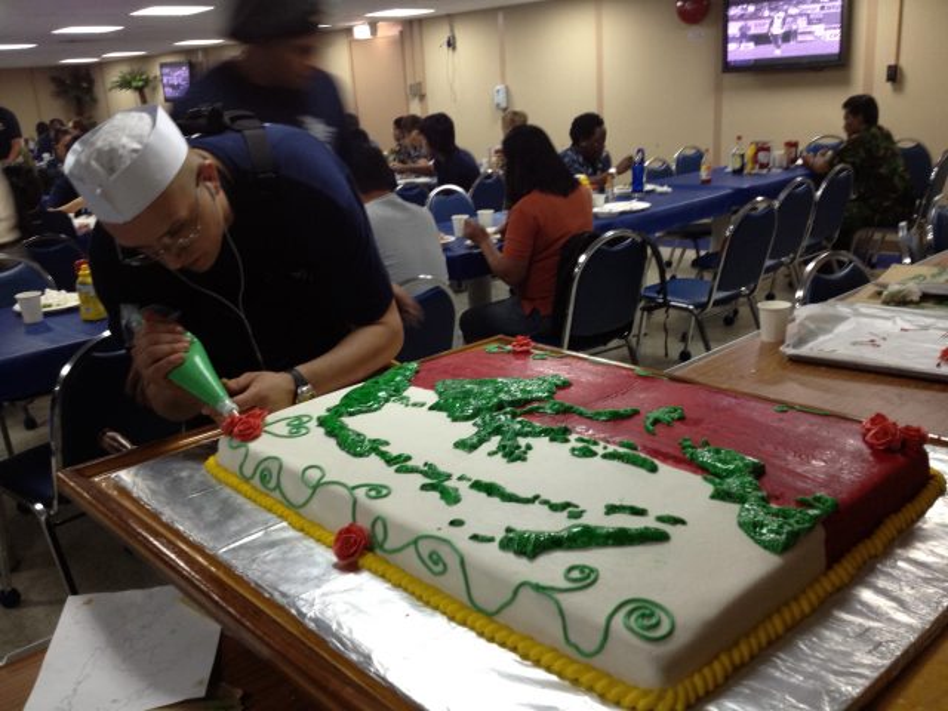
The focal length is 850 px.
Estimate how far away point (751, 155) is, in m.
5.434
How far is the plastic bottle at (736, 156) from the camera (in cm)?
546.9
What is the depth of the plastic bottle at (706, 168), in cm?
514.1
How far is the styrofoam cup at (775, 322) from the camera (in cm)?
192.8
